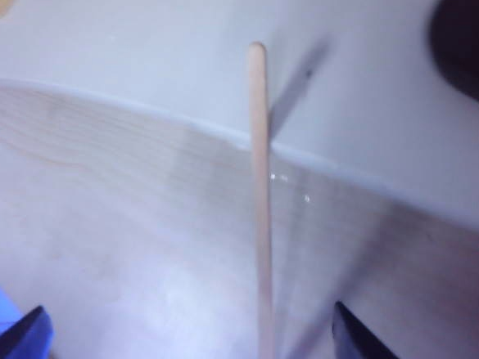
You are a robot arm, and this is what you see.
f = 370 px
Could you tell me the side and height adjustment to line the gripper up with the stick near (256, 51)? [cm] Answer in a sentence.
Depth aside, aligning with the stick near (256, 51) needs a move of 1.7 cm right and 4.8 cm up.

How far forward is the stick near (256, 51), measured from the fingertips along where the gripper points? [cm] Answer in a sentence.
The approach-axis offset between the TCP and the stick near (256, 51) is 6.2 cm.

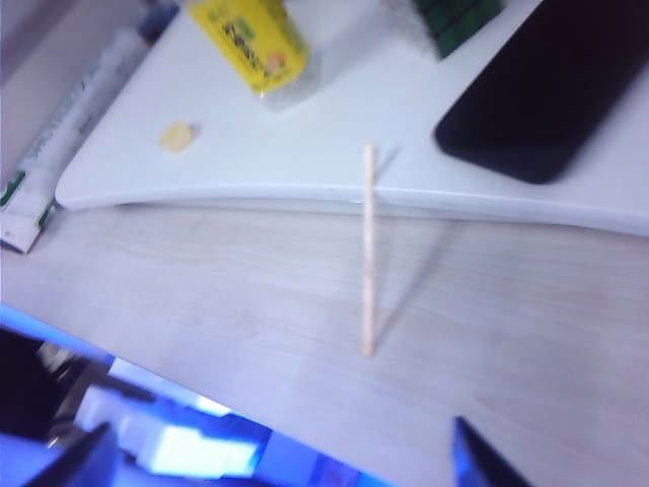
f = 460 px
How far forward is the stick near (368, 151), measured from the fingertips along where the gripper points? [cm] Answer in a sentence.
The approach-axis offset between the TCP and the stick near (368, 151) is 23.3 cm.

